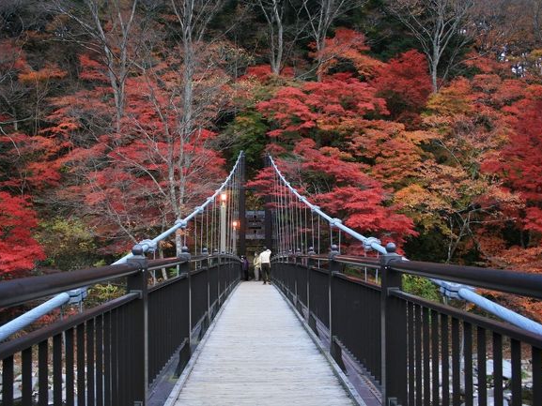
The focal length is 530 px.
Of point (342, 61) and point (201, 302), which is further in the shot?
point (342, 61)

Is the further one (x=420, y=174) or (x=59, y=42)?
(x=59, y=42)

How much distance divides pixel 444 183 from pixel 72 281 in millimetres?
15487

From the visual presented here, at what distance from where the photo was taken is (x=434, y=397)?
2141mm

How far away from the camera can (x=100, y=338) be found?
6.65 ft

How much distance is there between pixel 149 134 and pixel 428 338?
1428cm

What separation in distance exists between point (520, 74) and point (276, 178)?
10.9 metres

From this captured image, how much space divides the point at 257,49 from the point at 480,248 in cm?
1595

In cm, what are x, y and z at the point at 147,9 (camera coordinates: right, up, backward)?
(-454, 714, -1941)

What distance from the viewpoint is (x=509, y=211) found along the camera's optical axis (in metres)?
15.7

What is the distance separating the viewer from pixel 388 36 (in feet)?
83.2

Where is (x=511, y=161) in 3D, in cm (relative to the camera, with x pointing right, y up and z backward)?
(668, 115, -1483)

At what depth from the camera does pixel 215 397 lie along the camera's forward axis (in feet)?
11.7

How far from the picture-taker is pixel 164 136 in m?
15.5

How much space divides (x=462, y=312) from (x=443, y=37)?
24.0 m

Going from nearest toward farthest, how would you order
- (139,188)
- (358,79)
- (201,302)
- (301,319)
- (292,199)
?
(201,302), (301,319), (139,188), (292,199), (358,79)

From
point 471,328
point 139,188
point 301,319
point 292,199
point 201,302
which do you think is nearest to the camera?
point 471,328

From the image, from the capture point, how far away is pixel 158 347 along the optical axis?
10.6 ft

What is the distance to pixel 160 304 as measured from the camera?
3276 mm

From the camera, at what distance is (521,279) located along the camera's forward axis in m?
1.31

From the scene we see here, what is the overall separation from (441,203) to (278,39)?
45.9ft

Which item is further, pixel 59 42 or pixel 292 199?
pixel 59 42

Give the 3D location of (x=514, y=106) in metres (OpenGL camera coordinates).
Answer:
(8.09, 3.22, -17.75)
